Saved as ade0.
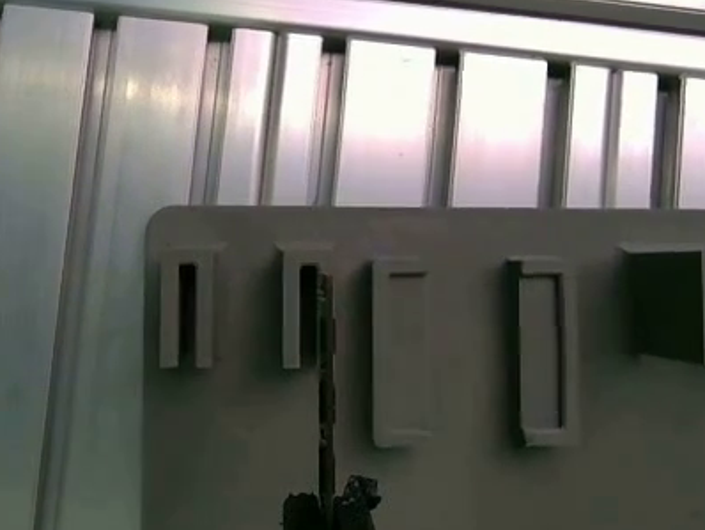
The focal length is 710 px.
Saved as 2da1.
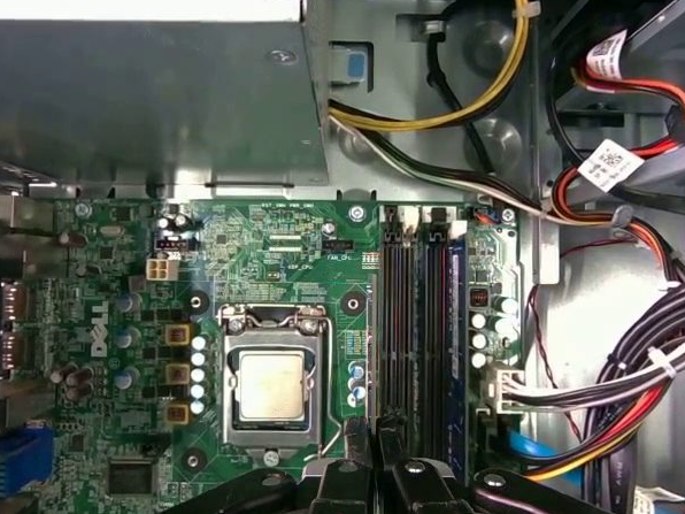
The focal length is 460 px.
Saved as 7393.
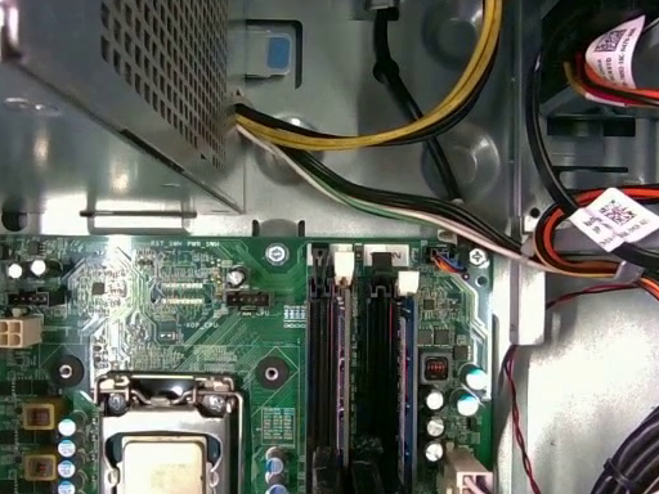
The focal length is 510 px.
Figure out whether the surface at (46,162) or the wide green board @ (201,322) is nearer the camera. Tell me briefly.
I'd say the surface at (46,162).
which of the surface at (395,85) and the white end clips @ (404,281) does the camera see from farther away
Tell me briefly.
The surface at (395,85), by depth.
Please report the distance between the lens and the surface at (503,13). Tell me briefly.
About 20.1 cm.
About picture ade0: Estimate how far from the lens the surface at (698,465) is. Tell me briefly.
25.0 cm from the camera.
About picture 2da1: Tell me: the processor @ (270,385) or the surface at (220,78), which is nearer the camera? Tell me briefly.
The surface at (220,78) is in front.
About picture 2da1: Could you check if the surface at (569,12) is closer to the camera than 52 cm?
Yep
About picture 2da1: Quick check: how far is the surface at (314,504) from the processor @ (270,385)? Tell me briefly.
It comes to 12.9 cm.
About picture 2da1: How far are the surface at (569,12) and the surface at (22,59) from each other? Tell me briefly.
Roughly 22.3 cm in a straight line.
